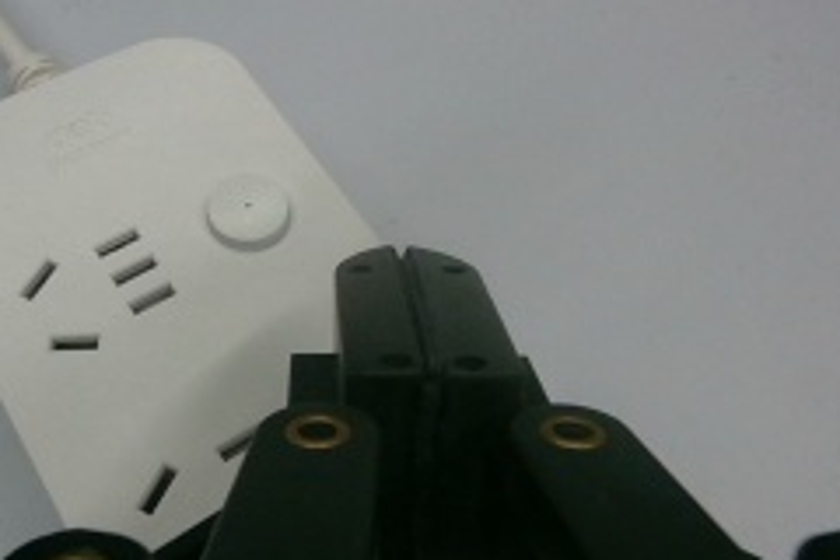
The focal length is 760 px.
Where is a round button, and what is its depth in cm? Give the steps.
Position in the image: (246, 201)
Edges: (208, 213), (288, 213)
Apparent span = 288 - 208 = 80 px
Physical span ≈ 1.4 cm
Depth = focal length × physical span / apparent span = 760 × 1.4 / 80 = 13.3 cm
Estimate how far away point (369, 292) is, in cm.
9.7
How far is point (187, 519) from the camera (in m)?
0.111
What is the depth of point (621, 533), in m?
0.062
